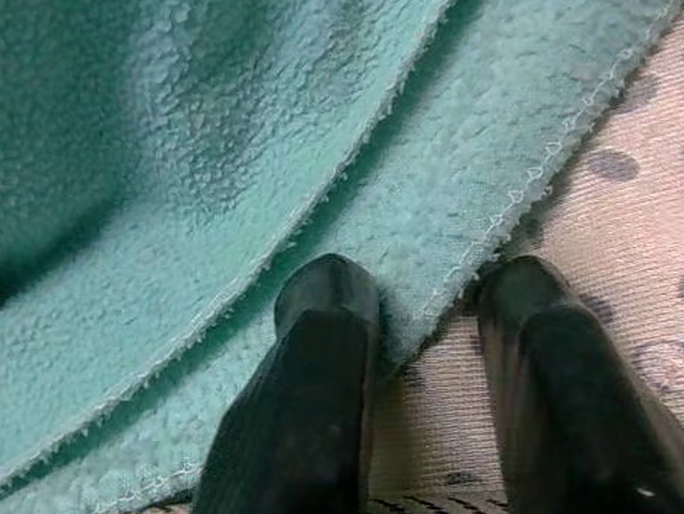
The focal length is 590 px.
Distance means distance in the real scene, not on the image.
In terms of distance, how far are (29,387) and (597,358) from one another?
95 millimetres

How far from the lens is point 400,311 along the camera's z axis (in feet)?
0.31

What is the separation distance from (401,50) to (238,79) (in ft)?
0.09

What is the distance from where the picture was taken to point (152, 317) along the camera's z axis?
0.348 feet

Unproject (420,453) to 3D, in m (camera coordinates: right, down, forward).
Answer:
(0.013, 0.032, 0.095)

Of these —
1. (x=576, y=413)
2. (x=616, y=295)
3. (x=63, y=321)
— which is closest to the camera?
(x=576, y=413)

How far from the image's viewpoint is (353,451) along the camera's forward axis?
0.06m

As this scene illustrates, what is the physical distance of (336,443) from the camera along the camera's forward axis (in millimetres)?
60

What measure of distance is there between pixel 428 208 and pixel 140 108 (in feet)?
0.16

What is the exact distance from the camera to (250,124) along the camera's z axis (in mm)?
103

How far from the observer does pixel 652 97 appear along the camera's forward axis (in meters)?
0.09

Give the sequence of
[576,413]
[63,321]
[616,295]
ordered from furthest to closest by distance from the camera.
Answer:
[63,321] > [616,295] > [576,413]

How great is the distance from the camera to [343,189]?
102 mm

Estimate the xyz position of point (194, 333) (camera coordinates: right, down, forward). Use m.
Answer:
(-0.025, 0.013, 0.102)

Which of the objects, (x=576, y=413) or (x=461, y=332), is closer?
(x=576, y=413)

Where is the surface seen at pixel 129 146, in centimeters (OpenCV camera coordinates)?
(-3.6, -1.9, 10.4)

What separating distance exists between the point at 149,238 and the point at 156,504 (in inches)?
1.80

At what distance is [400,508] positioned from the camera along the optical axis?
3.60 inches

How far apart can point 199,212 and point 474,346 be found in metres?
0.06

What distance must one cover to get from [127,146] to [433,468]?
74 millimetres

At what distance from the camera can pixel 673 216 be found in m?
0.09
